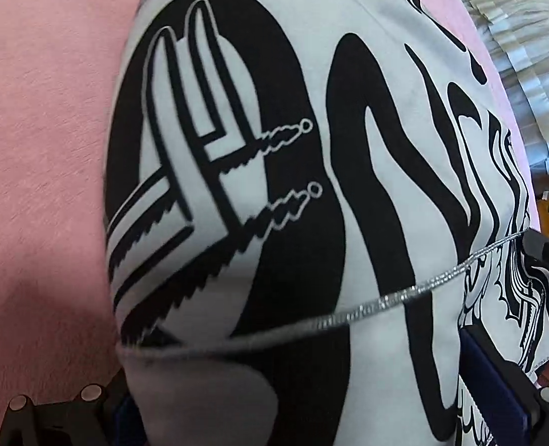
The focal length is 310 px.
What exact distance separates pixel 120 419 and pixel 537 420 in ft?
0.35

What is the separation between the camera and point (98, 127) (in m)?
0.09

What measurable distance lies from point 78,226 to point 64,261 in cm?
1.1

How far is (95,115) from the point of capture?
8.8 cm

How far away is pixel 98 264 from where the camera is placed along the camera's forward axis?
0.08m

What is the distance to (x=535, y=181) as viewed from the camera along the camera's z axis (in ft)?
2.58

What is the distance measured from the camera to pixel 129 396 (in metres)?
0.07

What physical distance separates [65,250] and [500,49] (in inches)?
43.56

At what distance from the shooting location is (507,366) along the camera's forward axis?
0.06 meters

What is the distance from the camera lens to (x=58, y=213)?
3.02 inches

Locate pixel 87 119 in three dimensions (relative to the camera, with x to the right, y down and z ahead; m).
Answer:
(-0.064, -0.035, 0.086)

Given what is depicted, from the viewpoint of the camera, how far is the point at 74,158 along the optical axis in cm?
8.2

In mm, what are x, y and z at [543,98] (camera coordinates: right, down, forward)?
(765, -388, 591)

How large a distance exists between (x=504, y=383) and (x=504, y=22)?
110.5 cm
